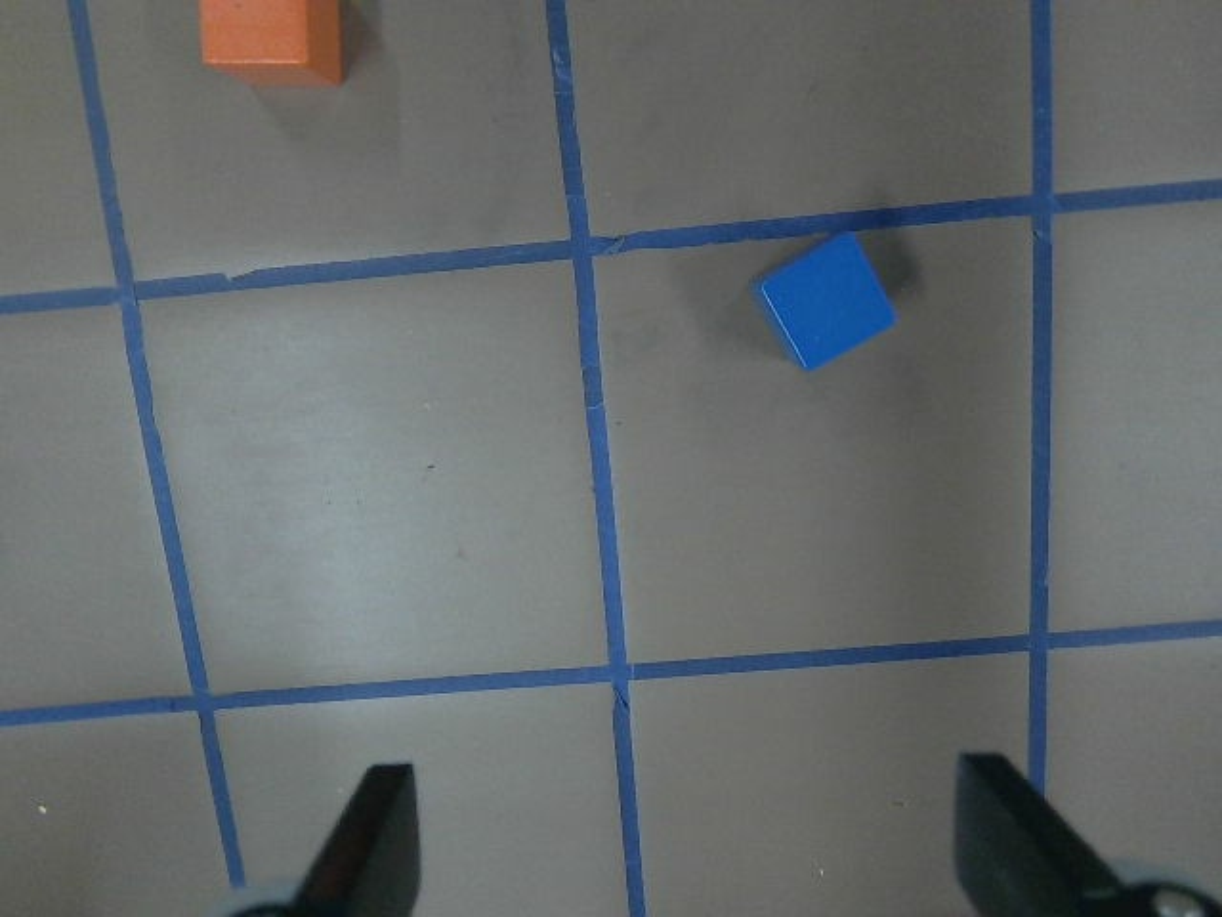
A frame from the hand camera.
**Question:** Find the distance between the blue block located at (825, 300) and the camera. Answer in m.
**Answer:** 0.419

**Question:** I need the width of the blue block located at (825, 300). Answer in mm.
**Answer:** 51

